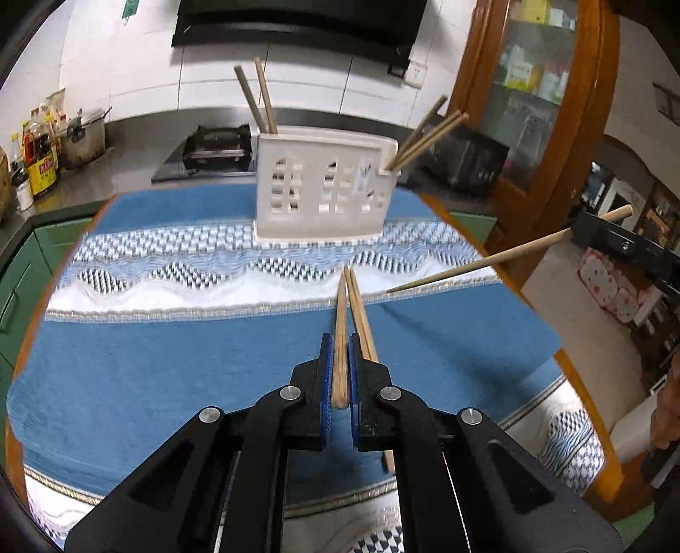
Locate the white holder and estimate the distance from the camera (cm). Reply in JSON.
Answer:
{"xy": [322, 187], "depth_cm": 30.9}

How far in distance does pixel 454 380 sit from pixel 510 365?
92 mm

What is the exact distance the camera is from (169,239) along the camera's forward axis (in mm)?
303

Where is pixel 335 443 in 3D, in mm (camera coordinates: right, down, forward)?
(-5, 129, 171)

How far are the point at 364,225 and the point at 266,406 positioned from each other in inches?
13.04

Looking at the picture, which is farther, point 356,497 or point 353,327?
point 353,327

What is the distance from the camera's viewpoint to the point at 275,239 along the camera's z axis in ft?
1.13

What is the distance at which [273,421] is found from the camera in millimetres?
65

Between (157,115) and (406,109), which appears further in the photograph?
(406,109)

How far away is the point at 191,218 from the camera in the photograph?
354 mm

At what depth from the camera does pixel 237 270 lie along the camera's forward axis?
28.8 cm

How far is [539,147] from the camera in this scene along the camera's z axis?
68.3 cm

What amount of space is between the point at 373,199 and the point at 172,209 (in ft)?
1.09

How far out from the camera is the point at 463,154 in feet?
2.35

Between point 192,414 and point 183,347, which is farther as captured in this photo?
point 183,347

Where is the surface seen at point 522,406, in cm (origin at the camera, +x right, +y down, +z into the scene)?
(20.4, 14.9, 21.7)

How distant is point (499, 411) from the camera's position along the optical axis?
210 mm
